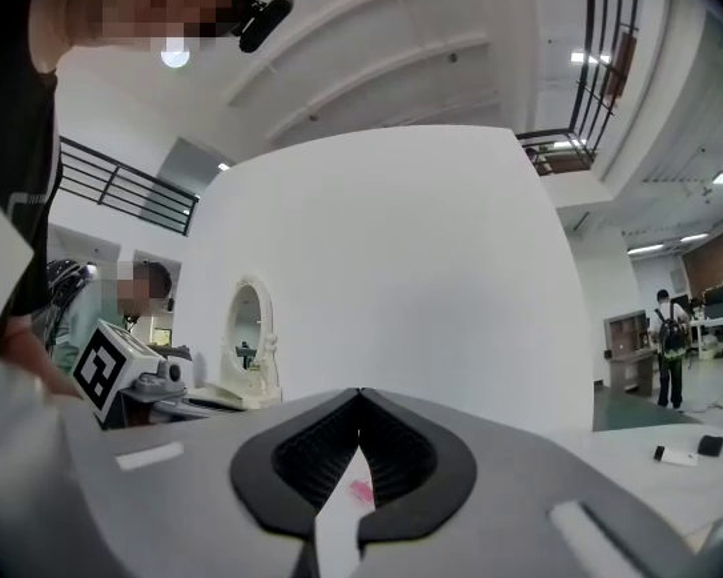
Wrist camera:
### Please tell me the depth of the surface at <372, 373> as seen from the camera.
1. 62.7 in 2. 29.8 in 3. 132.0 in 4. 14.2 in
2.

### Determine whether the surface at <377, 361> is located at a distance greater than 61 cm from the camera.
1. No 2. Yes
2.

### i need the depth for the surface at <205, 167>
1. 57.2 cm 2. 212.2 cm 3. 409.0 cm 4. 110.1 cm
3.

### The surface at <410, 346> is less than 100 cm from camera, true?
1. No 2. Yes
2.

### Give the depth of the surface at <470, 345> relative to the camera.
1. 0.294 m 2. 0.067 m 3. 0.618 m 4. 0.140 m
3.

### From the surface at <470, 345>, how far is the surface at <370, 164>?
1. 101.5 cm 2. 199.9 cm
1.

